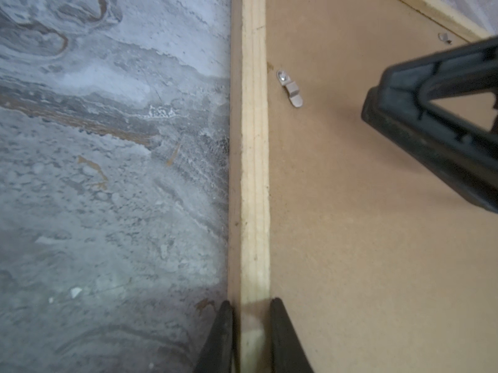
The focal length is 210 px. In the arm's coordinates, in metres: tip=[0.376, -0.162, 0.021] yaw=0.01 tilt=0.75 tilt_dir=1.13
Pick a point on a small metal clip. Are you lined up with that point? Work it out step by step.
Small metal clip: at (289, 84)
Where the gripper would land, going straight down: (249, 313)
Error right in the picture ≈ 0.025 m
Error up in the picture ≈ 0.115 m
Picture right, in the arm's axes = (cos(yaw), sin(yaw)) = (cos(0.01), sin(0.01)) = (1.000, 0.010)
Picture up, in the arm's axes = (-sin(yaw), cos(yaw)) = (-0.010, 1.000)
Move = error right × picture right + error up × picture up = 0.025 × (1.000, 0.010) + 0.115 × (-0.010, 1.000) = (0.024, 0.115) m
New position = tip + move = (0.376, -0.162) + (0.024, 0.115) = (0.400, -0.047) m
Length of the move = √(0.024² + 0.115²) = 0.117 m
Lined up (within 0.02 m)? 0.117 ≥ 0.02, so no
